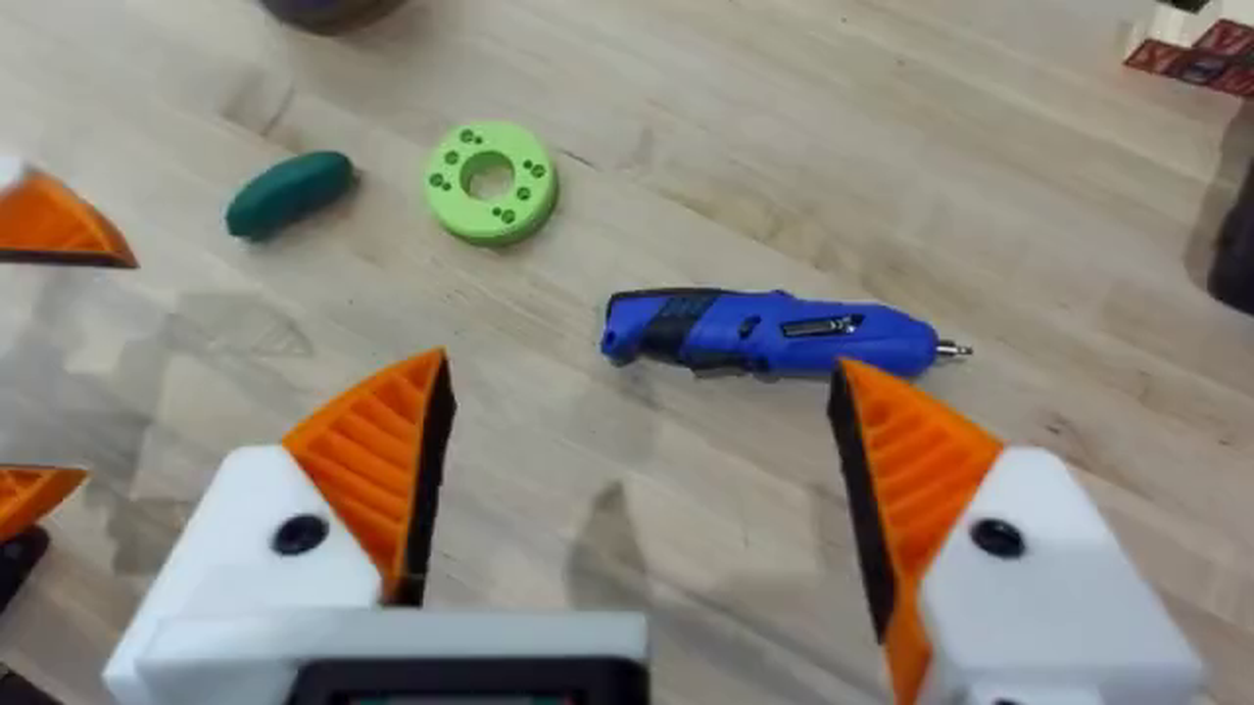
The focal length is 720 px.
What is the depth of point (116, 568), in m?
0.44
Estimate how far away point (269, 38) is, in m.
0.54
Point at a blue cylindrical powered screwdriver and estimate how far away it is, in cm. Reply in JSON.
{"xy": [708, 329], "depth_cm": 43.4}
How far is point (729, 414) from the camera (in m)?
0.46
